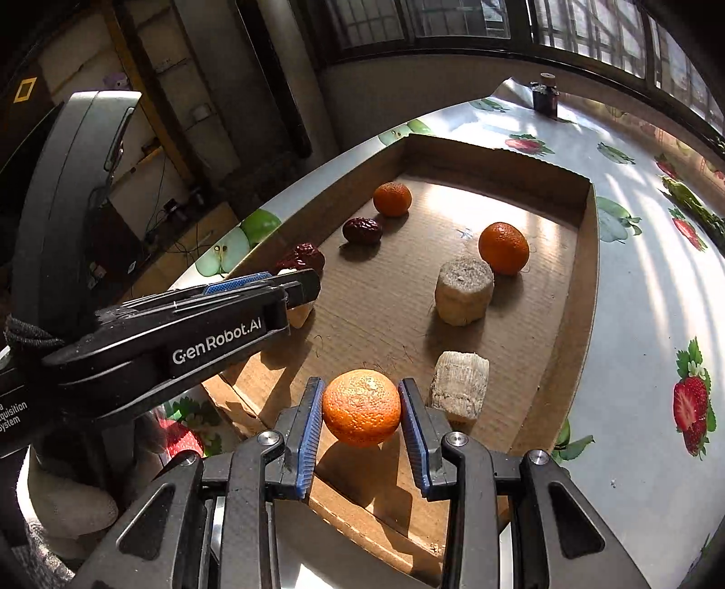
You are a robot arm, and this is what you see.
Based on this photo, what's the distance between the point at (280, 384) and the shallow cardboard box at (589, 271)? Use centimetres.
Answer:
20.0 cm
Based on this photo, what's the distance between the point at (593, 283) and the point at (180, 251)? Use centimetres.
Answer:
164.0 cm
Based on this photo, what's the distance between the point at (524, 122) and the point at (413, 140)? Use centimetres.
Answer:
28.3 cm
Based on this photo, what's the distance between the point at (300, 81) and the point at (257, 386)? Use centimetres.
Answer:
182.5 cm
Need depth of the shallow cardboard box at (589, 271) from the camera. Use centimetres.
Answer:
12.3 cm
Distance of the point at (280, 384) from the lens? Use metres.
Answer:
0.158 m
